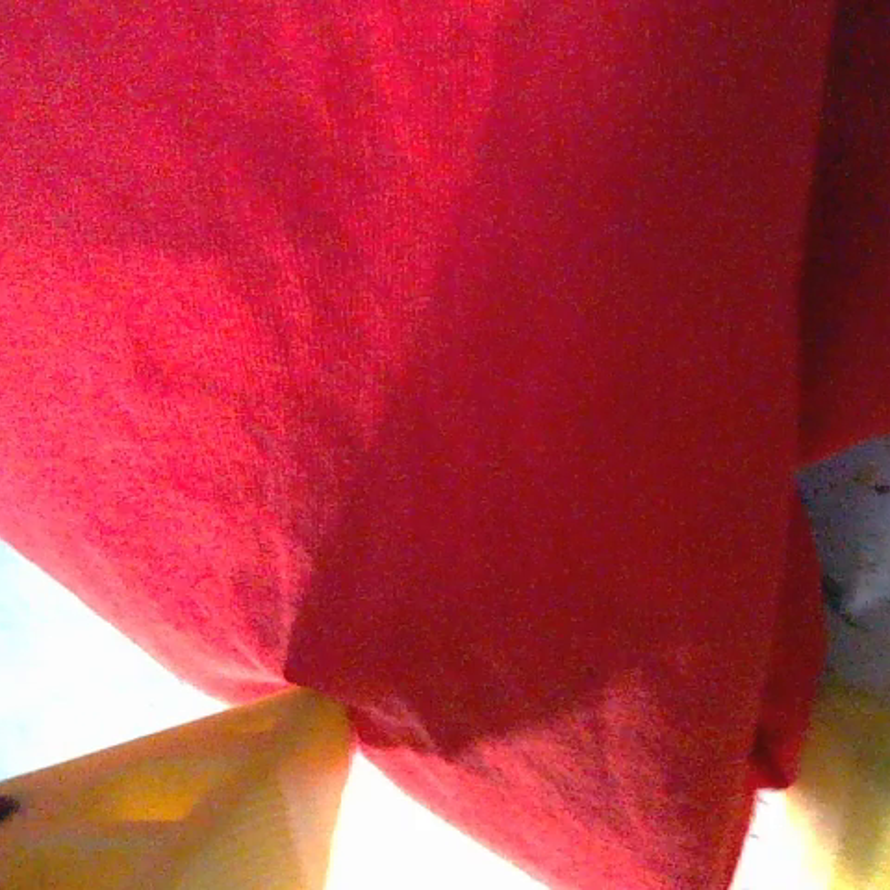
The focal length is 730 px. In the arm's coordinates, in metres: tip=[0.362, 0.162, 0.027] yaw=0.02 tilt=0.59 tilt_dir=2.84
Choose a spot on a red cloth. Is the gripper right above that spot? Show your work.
Red cloth: pixel (410, 343)
Going straight down, the gripper lands at: (562, 721)
Offset right in the picture ≈ -0.014 m
Offset up in the picture ≈ 0.048 m
Picture right, in the arm's axes = (cos(yaw), sin(yaw)) = (cos(0.02), sin(0.02)) = (1.000, 0.020)
Picture up, in the arm's axes = (-sin(yaw), cos(yaw)) = (-0.020, 1.000)
Move = offset right × picture right + offset up × picture up = -0.014 × (1.000, 0.020) + 0.048 × (-0.020, 1.000) = (-0.015, 0.048) m
New position = tip + move = (0.362, 0.162) + (-0.015, 0.048) = (0.347, 0.210) m
Length of the move = √((-0.015)² + 0.048²) = 0.050 m
Lined up (within 0.02 m)? 0.050 ≥ 0.02, so no
